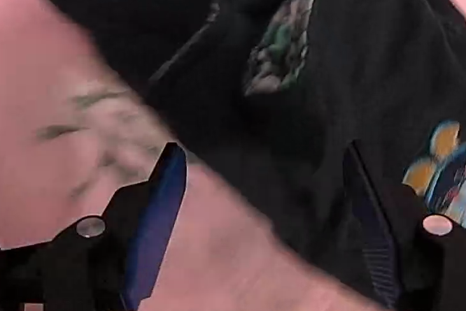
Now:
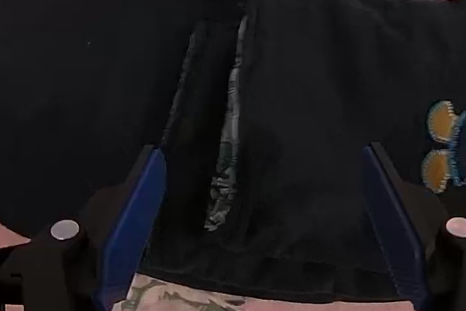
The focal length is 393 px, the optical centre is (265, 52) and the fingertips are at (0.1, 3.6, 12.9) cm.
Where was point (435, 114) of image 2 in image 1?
[443, 129]
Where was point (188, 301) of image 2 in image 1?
[140, 132]
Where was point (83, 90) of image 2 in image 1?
out of view
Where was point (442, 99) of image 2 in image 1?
[455, 118]
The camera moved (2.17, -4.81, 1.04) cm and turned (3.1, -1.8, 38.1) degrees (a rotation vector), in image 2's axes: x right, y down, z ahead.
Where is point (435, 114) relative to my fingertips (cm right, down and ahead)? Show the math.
Match in image 1: (443, 129)
Lens distortion: too large to triangulate
Depth by eye ≈ 16.0 cm
Right of the camera ≈ 7.5 cm
Down from the camera ≈ 2.7 cm
Offset = (right, down, depth) − fingertips = (7.5, 2.7, 16.0) − (0.1, 3.6, 12.9) = (7.4, -0.9, 3.1) cm
If I closed now, would that point be between the fingertips? no
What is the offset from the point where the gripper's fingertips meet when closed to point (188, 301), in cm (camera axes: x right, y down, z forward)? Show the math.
Match in image 1: (140, 132)
Lens distortion: too large to triangulate
Depth by eye ≈ 15.9 cm
Right of the camera ≈ -3.7 cm
Down from the camera ≈ 12.0 cm
Offset = (right, down, depth) − fingertips = (-3.7, 12.0, 15.9) − (0.1, 3.6, 12.9) = (-3.8, 8.4, 3.0) cm
If I closed now, would that point be between the fingertips? no
